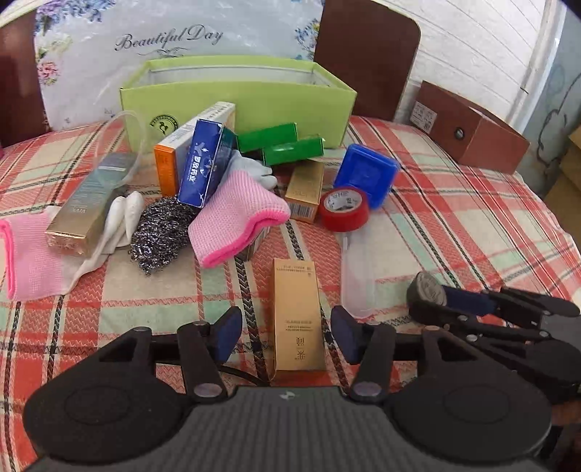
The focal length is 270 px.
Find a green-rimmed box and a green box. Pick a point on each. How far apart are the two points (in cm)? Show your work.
Green-rimmed box: at (271, 90), depth ≈ 26.4 cm
Green box: at (305, 148), depth ≈ 25.7 cm
Offset in the image plane ≈ 8.3 cm
Depth offset = 26.4 − 25.7 = 0.7 cm
Total distance = √(offset in the image plane² + depth offset²) = √(8.3² + 0.7²) = 8.3 cm
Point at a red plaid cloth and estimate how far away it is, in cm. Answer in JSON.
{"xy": [476, 228], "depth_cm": 31.3}
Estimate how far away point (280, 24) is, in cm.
32.0
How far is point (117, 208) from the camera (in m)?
0.179
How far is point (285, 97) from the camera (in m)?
0.274
